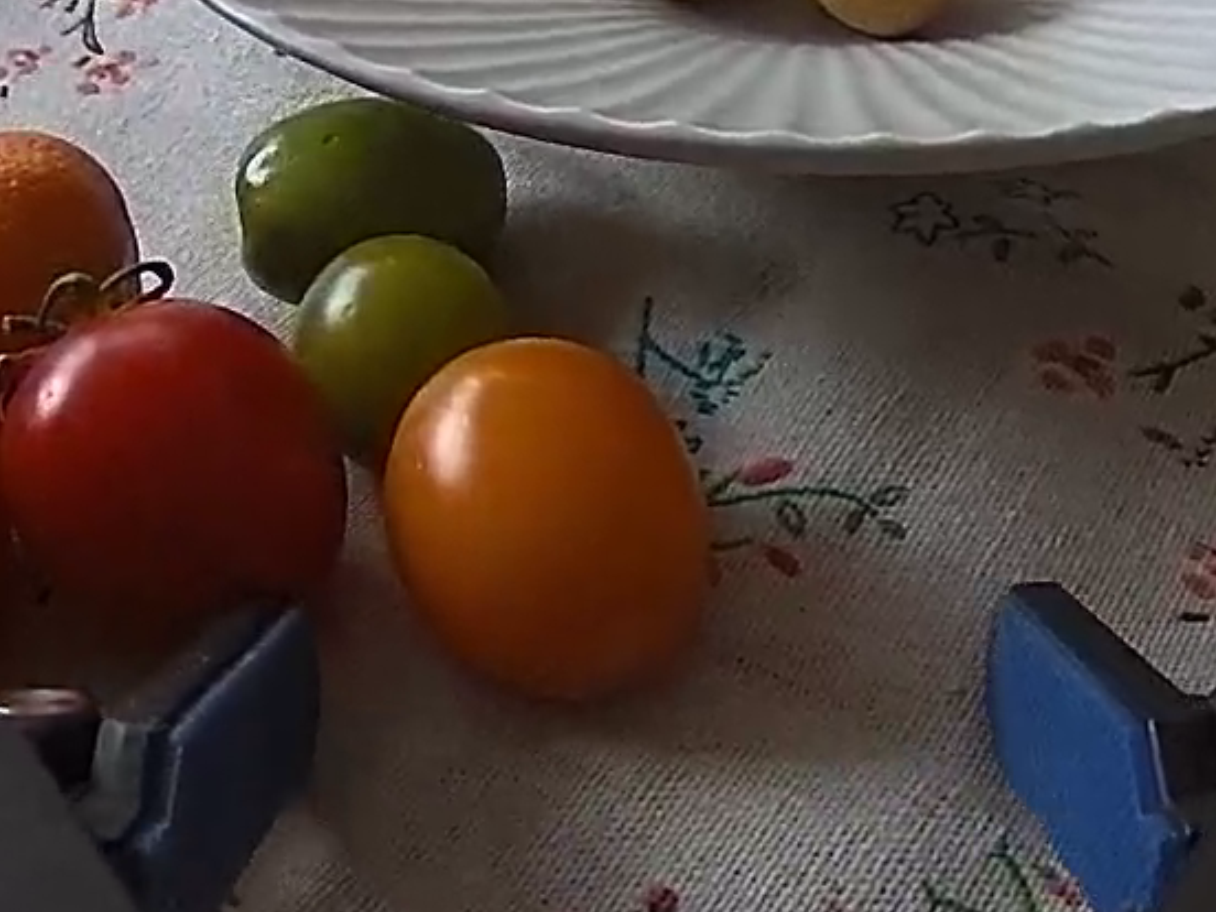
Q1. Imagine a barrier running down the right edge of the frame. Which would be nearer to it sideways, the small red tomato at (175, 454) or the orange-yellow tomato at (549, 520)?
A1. The orange-yellow tomato.

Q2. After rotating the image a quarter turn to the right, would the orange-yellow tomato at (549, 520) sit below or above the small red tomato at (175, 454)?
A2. Below.

